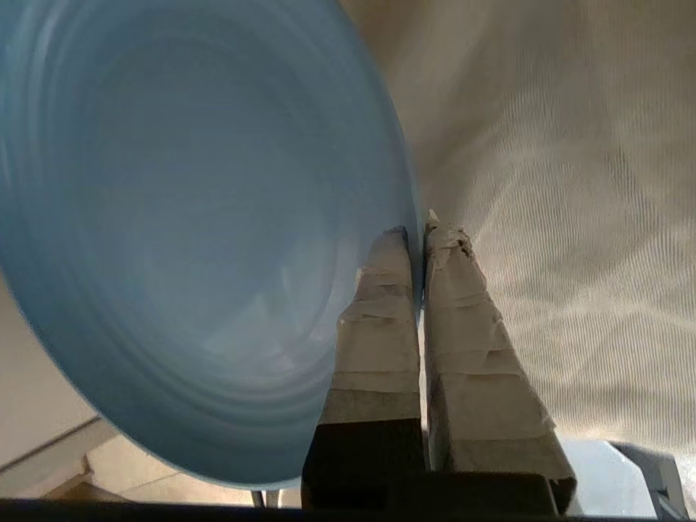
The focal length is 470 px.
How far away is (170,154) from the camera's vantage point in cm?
20.5

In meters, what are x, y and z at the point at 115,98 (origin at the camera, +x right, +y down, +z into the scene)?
(-0.096, -0.068, 0.199)

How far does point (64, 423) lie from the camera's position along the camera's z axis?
25.8cm

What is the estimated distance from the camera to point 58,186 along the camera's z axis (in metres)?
0.21

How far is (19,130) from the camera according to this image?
19.8 cm

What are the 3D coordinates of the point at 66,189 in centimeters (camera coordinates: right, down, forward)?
(-12.3, -3.1, 21.2)

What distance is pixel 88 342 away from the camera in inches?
8.53

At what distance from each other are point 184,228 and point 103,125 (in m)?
0.05

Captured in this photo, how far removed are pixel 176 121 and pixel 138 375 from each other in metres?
0.12

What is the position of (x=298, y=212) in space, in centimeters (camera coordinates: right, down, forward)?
(-1.9, -1.9, 18.8)

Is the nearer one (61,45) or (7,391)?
(61,45)

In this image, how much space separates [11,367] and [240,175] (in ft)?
0.51

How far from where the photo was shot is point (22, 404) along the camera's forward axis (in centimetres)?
24.3

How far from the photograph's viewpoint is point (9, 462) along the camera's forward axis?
23.7 cm

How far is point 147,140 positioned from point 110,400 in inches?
4.50

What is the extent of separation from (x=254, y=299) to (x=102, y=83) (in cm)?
10.8

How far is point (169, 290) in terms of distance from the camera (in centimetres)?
22.3

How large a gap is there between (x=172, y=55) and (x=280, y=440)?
160 mm

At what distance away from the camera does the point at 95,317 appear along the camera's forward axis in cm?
22.0

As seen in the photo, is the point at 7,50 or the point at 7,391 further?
the point at 7,391
